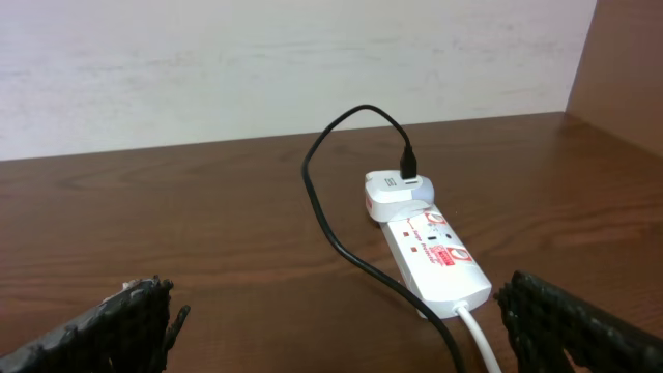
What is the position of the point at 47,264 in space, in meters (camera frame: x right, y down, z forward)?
(-0.298, 0.085, 0.352)

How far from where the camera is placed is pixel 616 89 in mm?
555

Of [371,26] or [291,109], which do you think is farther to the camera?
[291,109]

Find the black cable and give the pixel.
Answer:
[327,228]

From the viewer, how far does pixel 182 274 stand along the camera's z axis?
332 mm

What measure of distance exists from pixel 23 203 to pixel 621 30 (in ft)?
3.076

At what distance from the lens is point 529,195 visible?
1.389 ft

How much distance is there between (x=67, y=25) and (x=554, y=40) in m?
0.799

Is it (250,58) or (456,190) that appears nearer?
(456,190)

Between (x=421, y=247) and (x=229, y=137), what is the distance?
425 millimetres

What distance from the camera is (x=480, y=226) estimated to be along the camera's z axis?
1.232 feet

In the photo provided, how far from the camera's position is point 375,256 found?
0.340 m

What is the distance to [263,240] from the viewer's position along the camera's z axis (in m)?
0.370

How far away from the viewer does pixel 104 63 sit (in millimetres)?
523

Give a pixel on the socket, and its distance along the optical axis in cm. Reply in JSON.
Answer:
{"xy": [440, 259], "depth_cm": 29.8}

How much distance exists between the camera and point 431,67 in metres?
0.595

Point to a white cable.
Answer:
(479, 342)

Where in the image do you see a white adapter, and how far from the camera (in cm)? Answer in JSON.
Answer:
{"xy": [395, 194], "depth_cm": 33.9}

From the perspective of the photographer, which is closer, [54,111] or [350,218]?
[350,218]

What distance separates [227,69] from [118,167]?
23.6 cm

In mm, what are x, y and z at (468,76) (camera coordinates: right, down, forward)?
(257, -199, 611)
